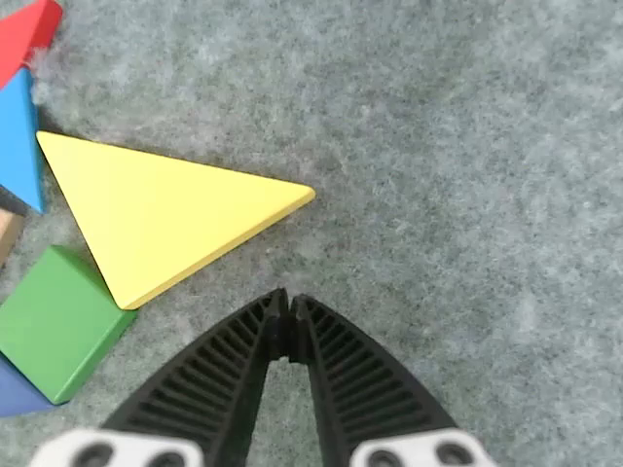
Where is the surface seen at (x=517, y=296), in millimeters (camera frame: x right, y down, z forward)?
(59, 19, 132)

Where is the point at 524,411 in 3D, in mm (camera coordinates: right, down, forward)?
(59, 52, 128)

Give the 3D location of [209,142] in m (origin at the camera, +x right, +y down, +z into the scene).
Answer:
(-0.037, -0.031, 0.147)

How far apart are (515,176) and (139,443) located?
0.123 metres

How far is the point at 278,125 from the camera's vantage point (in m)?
0.146

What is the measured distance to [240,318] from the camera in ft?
0.367

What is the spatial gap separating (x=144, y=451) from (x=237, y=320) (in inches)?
1.64

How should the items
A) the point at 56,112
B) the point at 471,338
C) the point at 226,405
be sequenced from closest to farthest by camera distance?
the point at 226,405, the point at 471,338, the point at 56,112

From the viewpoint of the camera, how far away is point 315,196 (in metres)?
0.142

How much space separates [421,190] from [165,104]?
0.090m

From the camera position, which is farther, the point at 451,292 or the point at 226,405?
the point at 451,292

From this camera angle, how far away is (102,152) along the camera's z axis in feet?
0.462

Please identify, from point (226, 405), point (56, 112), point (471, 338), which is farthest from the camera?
point (56, 112)

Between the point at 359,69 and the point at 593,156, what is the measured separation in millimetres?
78

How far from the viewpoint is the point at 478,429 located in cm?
12.9

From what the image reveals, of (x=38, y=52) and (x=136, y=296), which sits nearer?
(x=136, y=296)

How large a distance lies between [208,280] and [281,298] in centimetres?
3.3

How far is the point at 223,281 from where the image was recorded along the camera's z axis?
0.141 meters

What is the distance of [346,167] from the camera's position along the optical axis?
143 mm

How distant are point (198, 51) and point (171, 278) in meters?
0.078

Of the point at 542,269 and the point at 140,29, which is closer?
the point at 542,269

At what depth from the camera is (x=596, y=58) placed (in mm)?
140

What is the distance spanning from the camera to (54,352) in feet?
0.442
